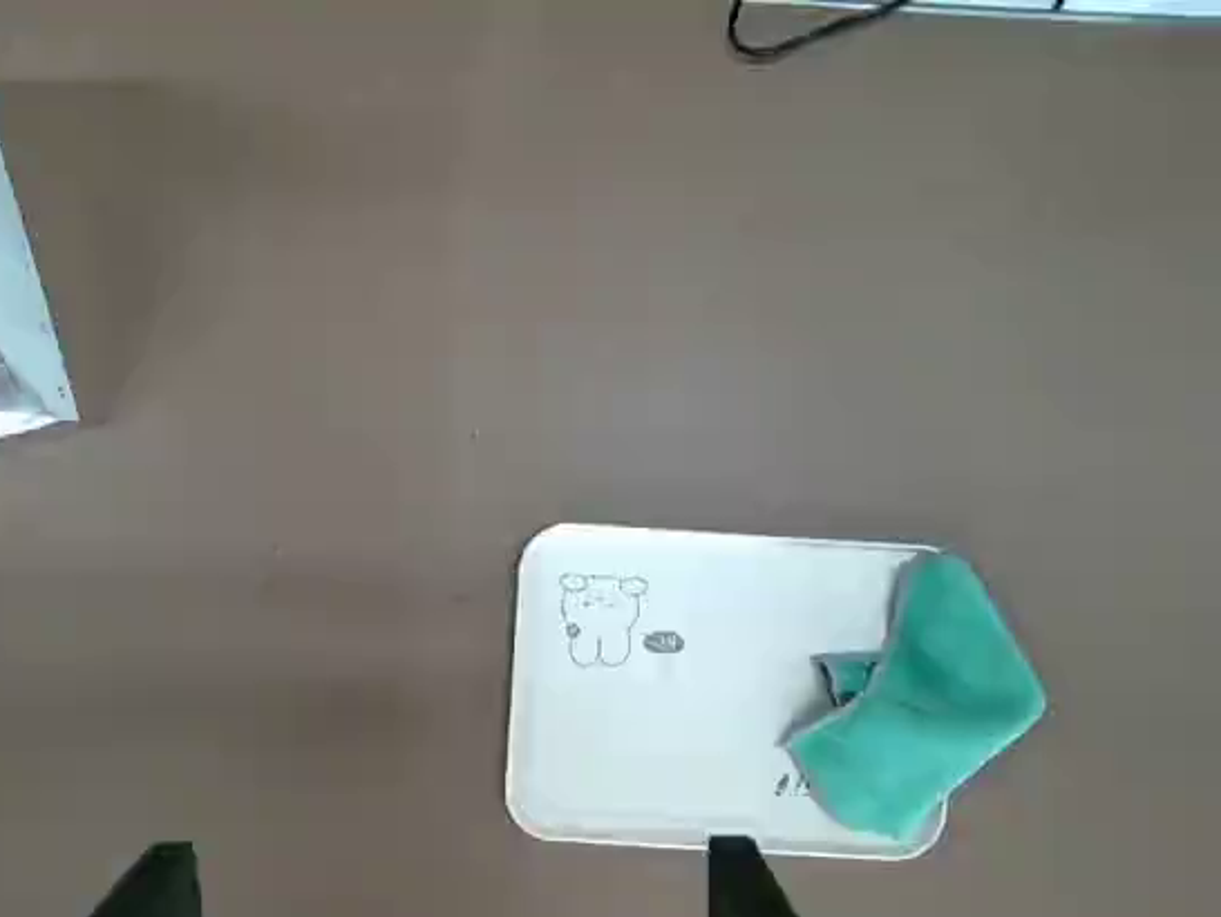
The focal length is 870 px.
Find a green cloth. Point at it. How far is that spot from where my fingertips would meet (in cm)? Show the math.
Where the fingertips would meet: pixel (460, 844), depth ≈ 15.6 cm
Green cloth: pixel (924, 701), depth ≈ 56.9 cm
Ahead = object depth - fingertip depth = 56.9 - 15.6 = 41.3 cm
Right of the fingertips ≈ 28.4 cm
Down from the fingertips ≈ 5.2 cm
Distance = √(ahead² + right² + down²) = √(41.3² + 28.4² + 5.2²) = 50.4 cm
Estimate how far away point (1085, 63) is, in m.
0.575
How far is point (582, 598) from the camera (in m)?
0.596
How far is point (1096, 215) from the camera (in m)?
0.581
